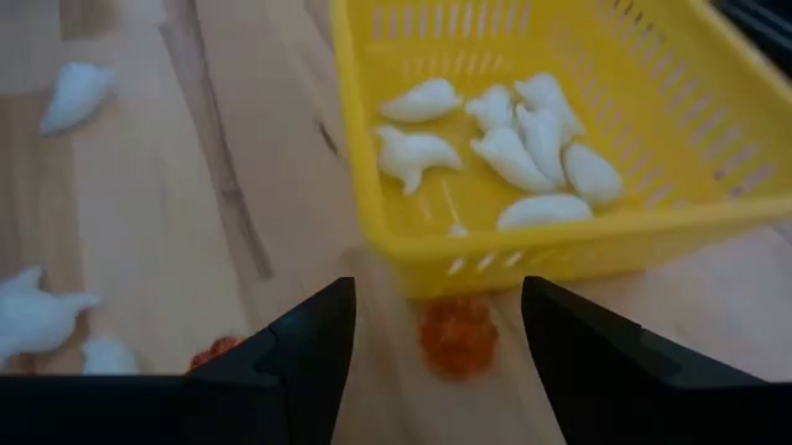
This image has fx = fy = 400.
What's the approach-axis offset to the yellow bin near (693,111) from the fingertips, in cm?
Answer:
3.2 centimeters
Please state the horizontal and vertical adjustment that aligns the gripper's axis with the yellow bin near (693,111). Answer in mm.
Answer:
right by 80 millimeters; up by 45 millimeters
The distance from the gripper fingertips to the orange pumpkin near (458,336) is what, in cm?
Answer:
1.7 centimeters
